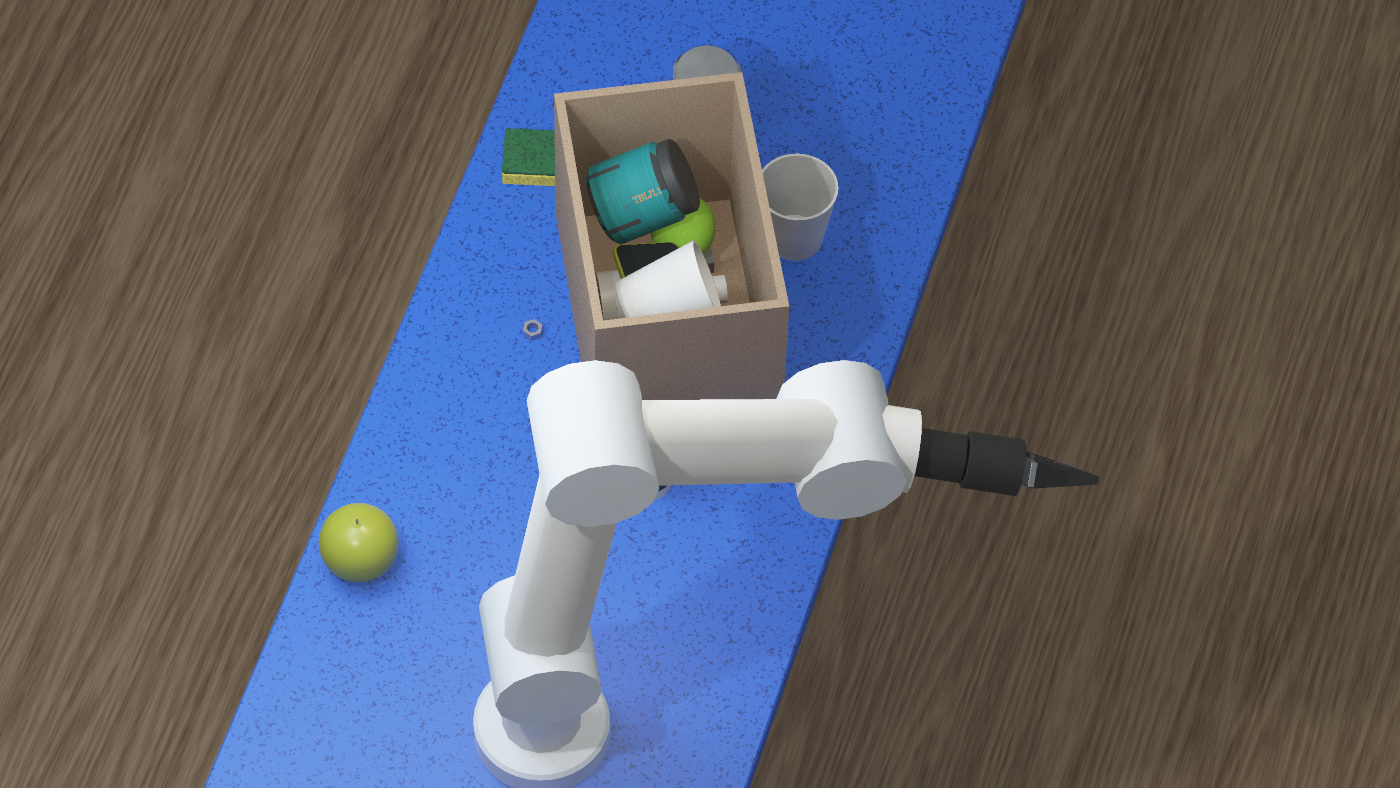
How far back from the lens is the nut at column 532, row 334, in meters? around 4.92 m
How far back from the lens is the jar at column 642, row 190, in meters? around 4.83 m
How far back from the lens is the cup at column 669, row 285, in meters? around 4.76 m
